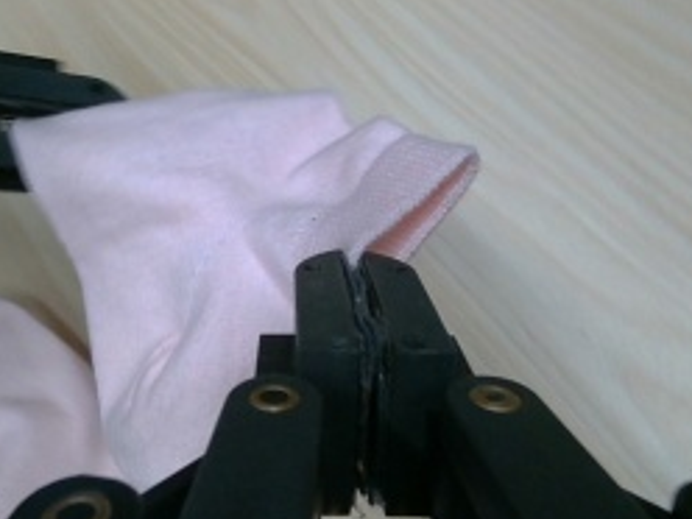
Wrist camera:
range to the point at x=584, y=152	23 centimeters.
sensor-to-point at x=645, y=26 distance	24 centimeters.
nearest to cam (the point at x=615, y=221|the point at x=548, y=512)	The point at x=548, y=512.
the point at x=517, y=322 or the point at x=489, y=9 nearer camera	The point at x=517, y=322.
the point at x=551, y=325 depth value	21 centimeters.
Euclidean the point at x=584, y=152–the point at x=615, y=221	3 centimeters.
distance the point at x=645, y=26 to the point at x=551, y=325	12 centimeters.
